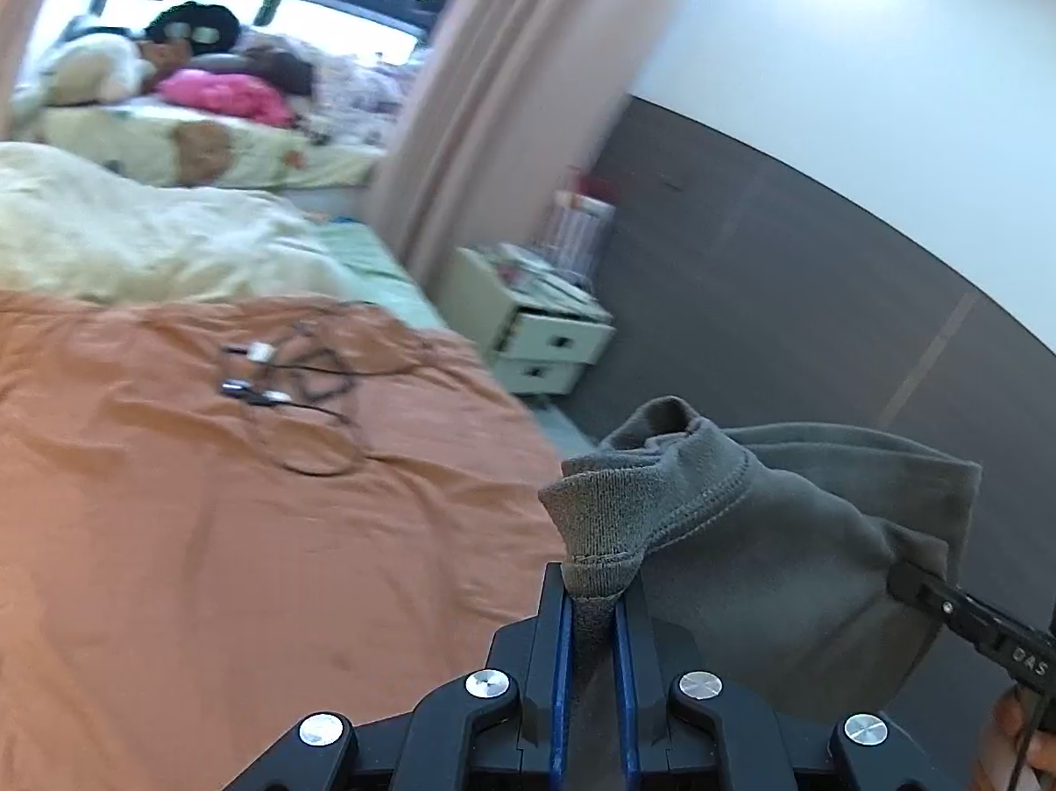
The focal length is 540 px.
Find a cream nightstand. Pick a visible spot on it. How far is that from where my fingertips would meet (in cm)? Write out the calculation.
Where the fingertips would meet: at (583, 576), depth: about 13.1 cm
Cream nightstand: at (537, 334), depth: about 162.9 cm
Forward = object depth - fingertip depth = 162.9 - 13.1 = 149.8 cm
Right of the fingertips: about -14.4 cm
Down from the fingertips: about -34.7 cm
Total distance = sqrt(forward^2 + right^2 + down^2) = sqrt(149.8^2 + (-14.4)^2 + (-34.7)^2) = 154.4 cm
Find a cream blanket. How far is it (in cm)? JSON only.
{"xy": [143, 239], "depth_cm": 70.8}
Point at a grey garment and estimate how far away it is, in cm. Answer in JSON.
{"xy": [761, 540], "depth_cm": 15.6}
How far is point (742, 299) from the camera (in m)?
1.538
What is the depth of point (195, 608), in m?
0.417
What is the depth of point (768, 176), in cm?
144.0
